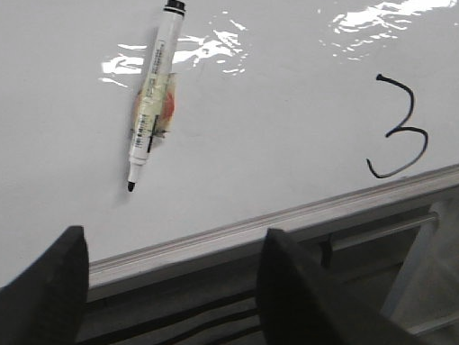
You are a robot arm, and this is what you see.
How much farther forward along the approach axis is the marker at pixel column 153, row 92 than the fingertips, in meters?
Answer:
0.203 meters
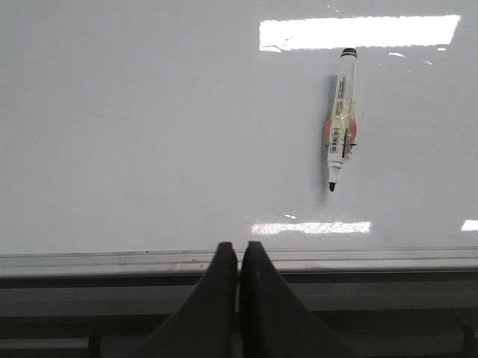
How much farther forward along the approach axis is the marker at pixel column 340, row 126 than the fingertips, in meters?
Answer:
0.226 meters
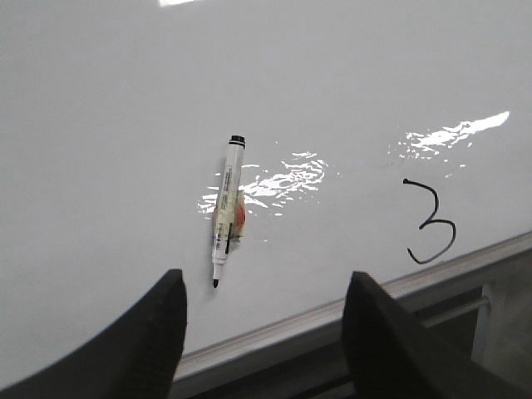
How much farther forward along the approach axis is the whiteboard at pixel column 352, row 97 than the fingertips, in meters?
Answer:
0.337 meters
